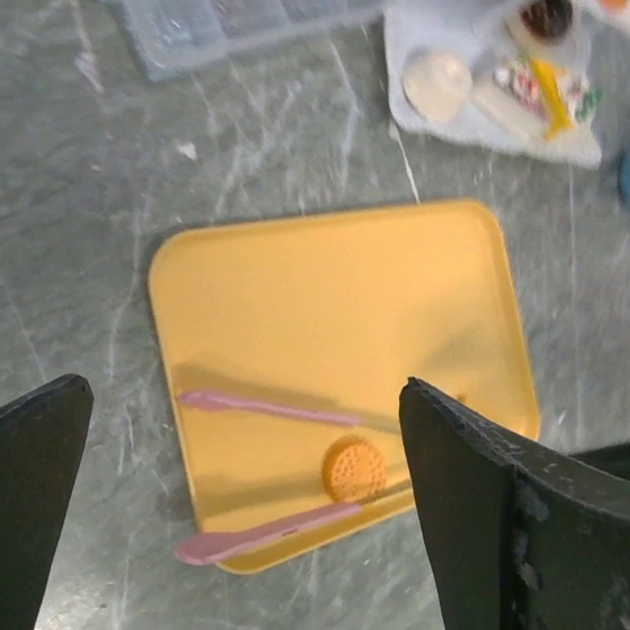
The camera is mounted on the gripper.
Question: how far till the fingertips are even with the yellow tray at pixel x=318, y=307
No need to be exact. Write numbers in words.
Answer: eighteen centimetres

Question: Could you tell me how far to the left or right the yellow tray is from the fingers? No need to be exact. Write numbers in words.
Answer: four centimetres to the right

